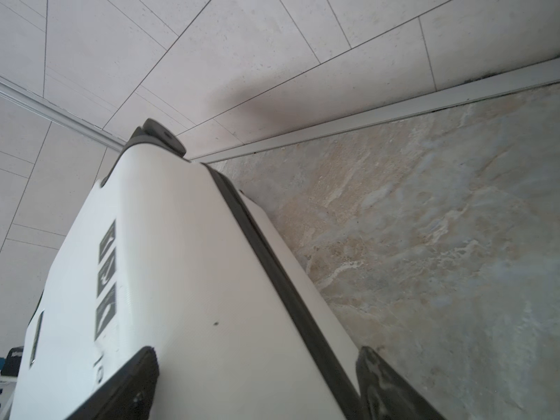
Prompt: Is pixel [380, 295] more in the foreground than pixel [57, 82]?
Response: Yes

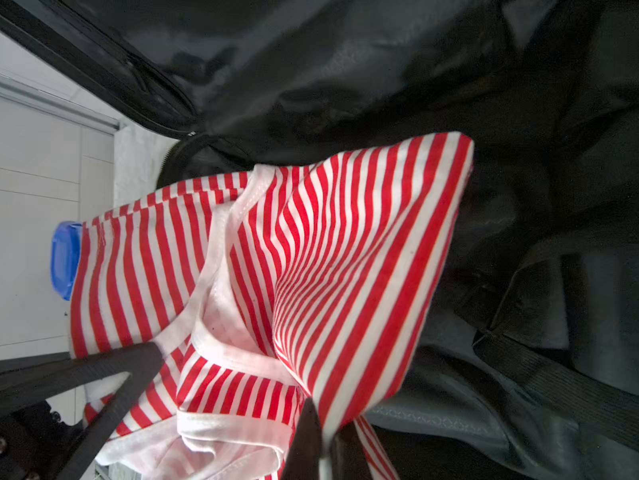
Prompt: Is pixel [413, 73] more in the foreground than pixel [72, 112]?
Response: Yes

